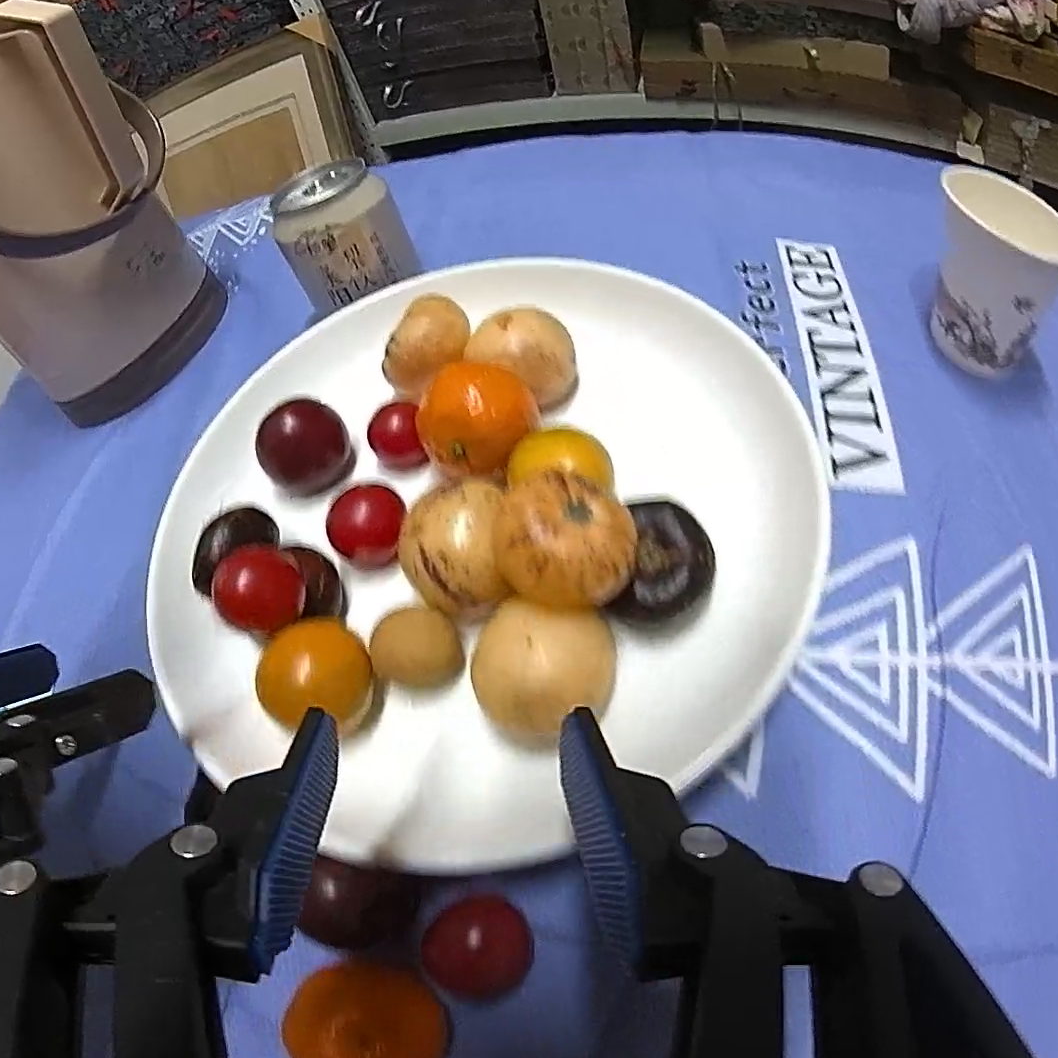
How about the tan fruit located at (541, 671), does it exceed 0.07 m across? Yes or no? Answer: no
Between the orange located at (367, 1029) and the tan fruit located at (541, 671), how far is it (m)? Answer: 0.113 m
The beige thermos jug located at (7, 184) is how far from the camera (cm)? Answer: The beige thermos jug located at (7, 184) sits about 22.2 cm away.
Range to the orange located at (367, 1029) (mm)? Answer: It's about 132 mm away.
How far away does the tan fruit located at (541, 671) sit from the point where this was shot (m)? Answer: The tan fruit located at (541, 671) sits about 0.168 m away.
